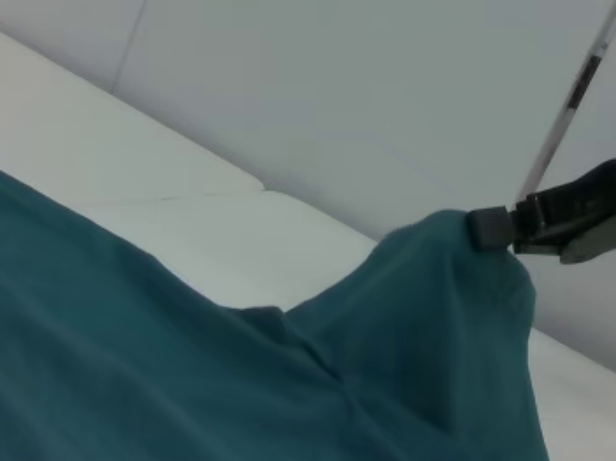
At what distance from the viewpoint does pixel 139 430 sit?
42.7 cm

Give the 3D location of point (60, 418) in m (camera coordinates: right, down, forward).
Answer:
(-0.095, 0.072, 0.412)

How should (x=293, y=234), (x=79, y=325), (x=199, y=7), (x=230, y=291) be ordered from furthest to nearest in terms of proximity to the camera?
1. (x=199, y=7)
2. (x=293, y=234)
3. (x=230, y=291)
4. (x=79, y=325)

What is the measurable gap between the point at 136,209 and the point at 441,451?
28.5 centimetres

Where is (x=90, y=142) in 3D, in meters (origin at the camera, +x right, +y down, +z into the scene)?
(-0.164, -0.066, 0.796)

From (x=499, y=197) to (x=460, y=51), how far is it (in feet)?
0.39

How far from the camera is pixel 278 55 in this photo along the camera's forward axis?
902 millimetres

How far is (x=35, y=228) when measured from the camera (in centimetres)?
57.3

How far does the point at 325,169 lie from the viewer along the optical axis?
0.90 metres

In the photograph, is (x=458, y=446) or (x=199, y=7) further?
(x=199, y=7)

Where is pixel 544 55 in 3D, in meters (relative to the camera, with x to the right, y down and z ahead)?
(0.178, -0.133, 0.814)

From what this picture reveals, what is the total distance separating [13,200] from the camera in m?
0.59

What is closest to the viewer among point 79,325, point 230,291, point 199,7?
point 79,325

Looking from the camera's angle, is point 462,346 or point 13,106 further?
point 13,106

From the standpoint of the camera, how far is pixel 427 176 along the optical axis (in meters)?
0.86

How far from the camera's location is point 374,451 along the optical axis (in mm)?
479

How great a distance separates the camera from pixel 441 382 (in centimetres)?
51.9

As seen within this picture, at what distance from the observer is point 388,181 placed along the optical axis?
87.6 cm

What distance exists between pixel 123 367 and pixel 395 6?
0.48m

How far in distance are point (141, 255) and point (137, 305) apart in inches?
1.82

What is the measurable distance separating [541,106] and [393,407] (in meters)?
0.38

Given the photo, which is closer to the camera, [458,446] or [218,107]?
[458,446]

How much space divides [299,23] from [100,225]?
32.6 centimetres
